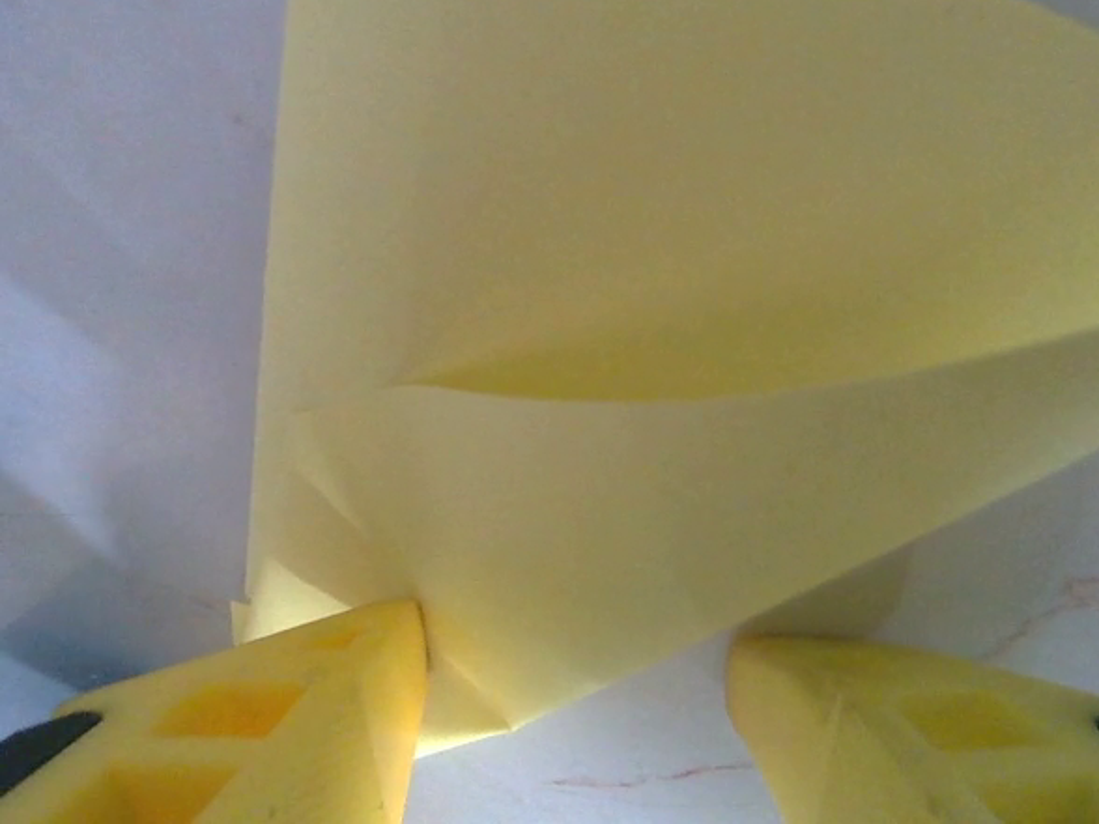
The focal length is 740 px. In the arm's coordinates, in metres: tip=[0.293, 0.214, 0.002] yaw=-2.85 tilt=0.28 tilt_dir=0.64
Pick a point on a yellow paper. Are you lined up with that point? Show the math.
Yellow paper: pixel (707, 258)
Going straight down, the gripper lands at: (605, 638)
Gap right in the picture: about 0.009 m
Gap up in the picture: about 0.055 m
Picture right, in the arm's axes = (cos(yaw), sin(yaw)) = (cos(-2.85), sin(-2.85)) = (-0.958, -0.287)
Picture up, in the arm's axes = (-sin(yaw), cos(yaw)) = (0.287, -0.958)
Move = gap right * picture right + gap up * picture up = 0.009 * (-0.958, -0.287) + 0.055 * (0.287, -0.958) = (0.007, -0.055) m
New position = tip + move = (0.293, 0.214) + (0.007, -0.055) = (0.300, 0.159) m
Distance to move = sqrt(0.007^2 + (-0.055)^2) = 0.055 m
Lined up (within 0.02 m)? 0.055 >= 0.02, so no
